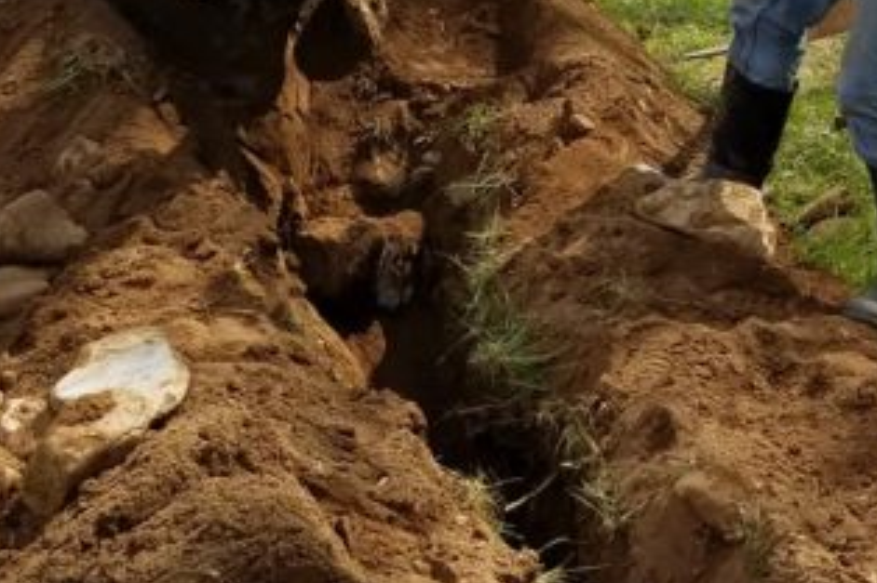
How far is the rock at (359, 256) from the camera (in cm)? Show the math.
Opposite edges: (293, 249), (422, 249)
True size: about 37.4 cm
Size in pixels = 422 - 293 = 129 px
Focal length: about 2010 px
Depth = focal length * true size / size in pixels = 2010 * 37.4 / 129 = 582.7 cm
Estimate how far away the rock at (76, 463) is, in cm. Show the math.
Opposite edges: (19, 505), (135, 412)
True size: about 32.2 cm
Size in pixels = sqrt((135 - 19)^2 + (505 - 412)^2) = 149 px
Depth = focal length * true size / size in pixels = 2010 * 32.2 / 149 = 434.4 cm
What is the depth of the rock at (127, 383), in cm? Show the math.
Opposite edges: (56, 381), (185, 399)
True size: about 29.7 cm
Size in pixels = sqrt((185 - 56)^2 + (399 - 381)^2) = 130 px
Depth = focal length * true size / size in pixels = 2010 * 29.7 / 130 = 459.2 cm
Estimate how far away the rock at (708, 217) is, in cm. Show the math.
Opposite edges: (639, 203), (777, 246)
True size: about 40.5 cm
Size in pixels = sqrt((777 - 639)^2 + (246 - 203)^2) = 145 px
Depth = focal length * true size / size in pixels = 2010 * 40.5 / 145 = 561.4 cm
